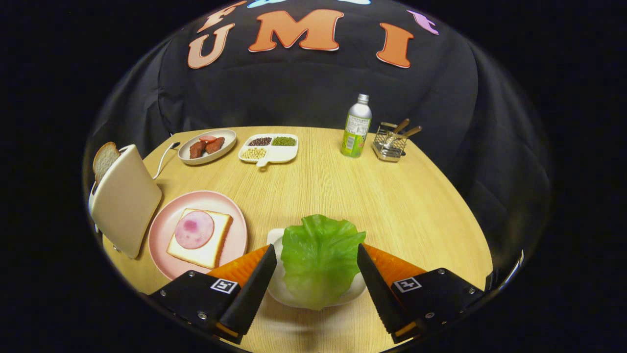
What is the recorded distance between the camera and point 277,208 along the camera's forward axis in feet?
0.960

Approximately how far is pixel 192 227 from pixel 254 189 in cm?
16.3

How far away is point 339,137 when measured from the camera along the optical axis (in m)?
0.575

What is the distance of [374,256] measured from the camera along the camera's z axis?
0.376 feet

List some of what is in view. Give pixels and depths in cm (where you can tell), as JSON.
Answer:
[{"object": "pink plate", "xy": [167, 231]}, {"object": "white tray", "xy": [275, 287], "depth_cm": 16.0}, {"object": "toaster", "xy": [125, 201]}, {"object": "wooden table", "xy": [343, 191], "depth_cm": 35.0}, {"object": "ham slice", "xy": [194, 229], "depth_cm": 19.5}, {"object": "bread", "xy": [215, 247], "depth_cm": 18.7}]

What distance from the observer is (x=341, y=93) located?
57.2cm

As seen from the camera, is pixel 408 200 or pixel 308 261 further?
pixel 408 200

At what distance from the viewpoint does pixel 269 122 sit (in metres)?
0.685

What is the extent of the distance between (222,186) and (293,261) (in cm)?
26.0

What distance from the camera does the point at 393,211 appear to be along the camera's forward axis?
0.311 m

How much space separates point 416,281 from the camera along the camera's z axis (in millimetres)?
62

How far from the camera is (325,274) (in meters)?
0.156

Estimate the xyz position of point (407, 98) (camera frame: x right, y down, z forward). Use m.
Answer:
(0.410, -0.442, 0.550)

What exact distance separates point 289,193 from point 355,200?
0.456ft

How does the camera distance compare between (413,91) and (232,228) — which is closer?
(232,228)

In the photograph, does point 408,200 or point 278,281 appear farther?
point 408,200

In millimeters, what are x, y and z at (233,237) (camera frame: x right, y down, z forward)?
(-135, 100, 220)

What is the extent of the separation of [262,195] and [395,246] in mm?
280
